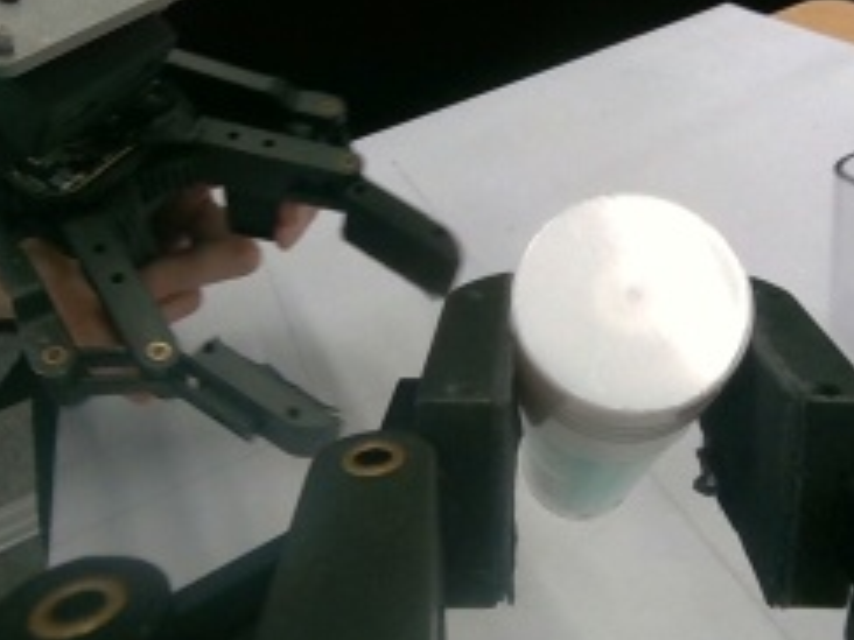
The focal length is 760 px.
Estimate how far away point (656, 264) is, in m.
0.087
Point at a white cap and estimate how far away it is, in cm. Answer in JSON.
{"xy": [631, 288], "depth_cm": 8.6}
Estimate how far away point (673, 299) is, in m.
0.085
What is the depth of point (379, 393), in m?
0.322
